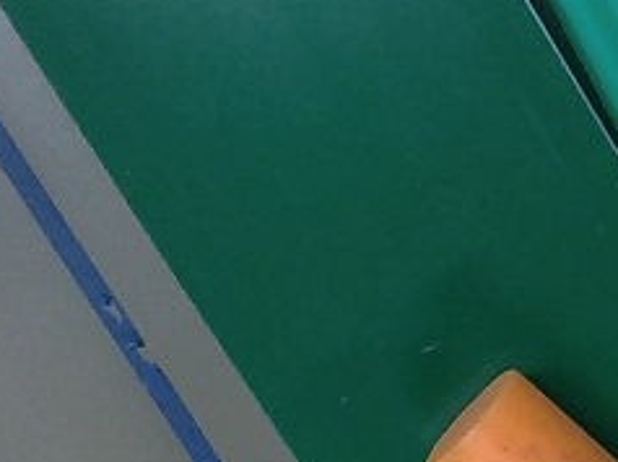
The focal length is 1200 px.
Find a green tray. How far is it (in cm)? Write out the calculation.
Location: (302, 60)
Endpoints: (208, 320), (574, 88)
Apparent size = √((574 − 208)² + (320 − 88)²) = 433 px
True size ≈ 14.8 cm
Depth = focal length × true size / apparent size = 1200 × 14.8 / 433 = 41.0 cm
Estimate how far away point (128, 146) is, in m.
0.407
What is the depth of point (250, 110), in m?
0.404
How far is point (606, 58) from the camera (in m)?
0.439
